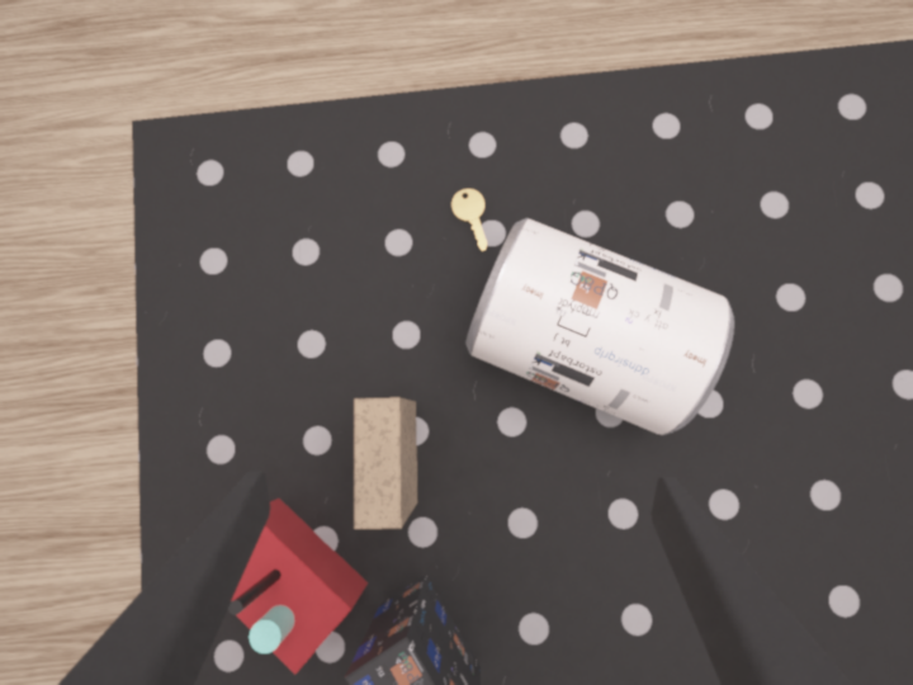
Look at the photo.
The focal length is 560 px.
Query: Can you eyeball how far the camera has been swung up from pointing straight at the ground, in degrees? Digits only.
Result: 8
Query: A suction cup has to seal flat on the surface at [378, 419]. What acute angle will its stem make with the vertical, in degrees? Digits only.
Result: 0
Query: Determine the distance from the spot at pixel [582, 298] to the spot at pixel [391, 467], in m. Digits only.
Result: 0.111
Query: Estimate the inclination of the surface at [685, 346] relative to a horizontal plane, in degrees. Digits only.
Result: 2
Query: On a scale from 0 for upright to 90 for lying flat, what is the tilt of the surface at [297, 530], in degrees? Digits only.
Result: 0
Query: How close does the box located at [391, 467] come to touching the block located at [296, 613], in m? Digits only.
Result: 0.036
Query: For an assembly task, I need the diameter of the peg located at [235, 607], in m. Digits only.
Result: 0.006
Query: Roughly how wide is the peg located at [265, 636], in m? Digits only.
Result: 0.014
